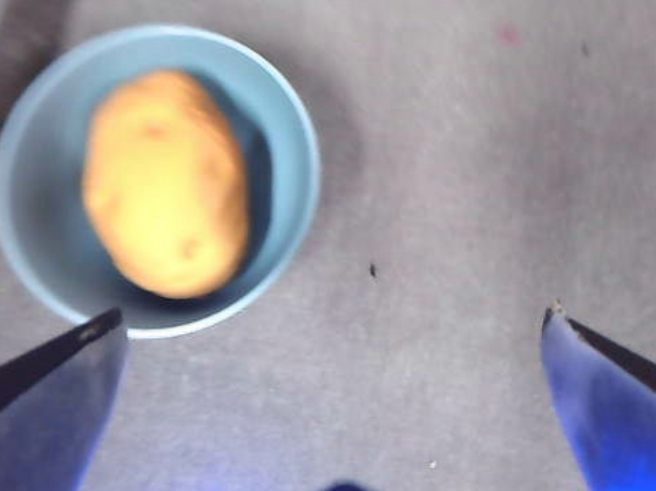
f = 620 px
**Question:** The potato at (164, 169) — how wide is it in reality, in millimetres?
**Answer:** 65 mm.

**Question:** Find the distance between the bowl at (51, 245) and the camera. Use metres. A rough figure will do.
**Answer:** 0.25 m.

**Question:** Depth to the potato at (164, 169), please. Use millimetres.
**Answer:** 237 mm.

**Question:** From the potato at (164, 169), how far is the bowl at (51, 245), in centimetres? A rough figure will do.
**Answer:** 6 cm.

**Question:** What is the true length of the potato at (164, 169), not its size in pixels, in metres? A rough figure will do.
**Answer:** 0.09 m.

